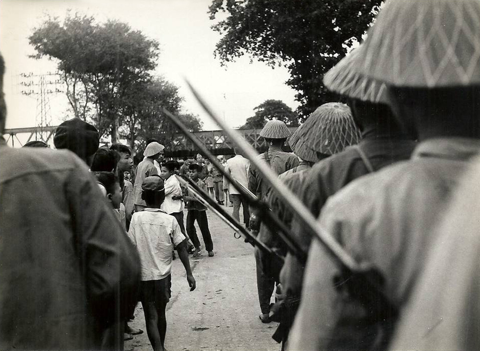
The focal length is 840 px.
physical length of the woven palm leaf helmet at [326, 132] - 1.1 feet
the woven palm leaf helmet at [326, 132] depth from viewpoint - 13.1 feet
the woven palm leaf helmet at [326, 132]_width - 0.7 feet
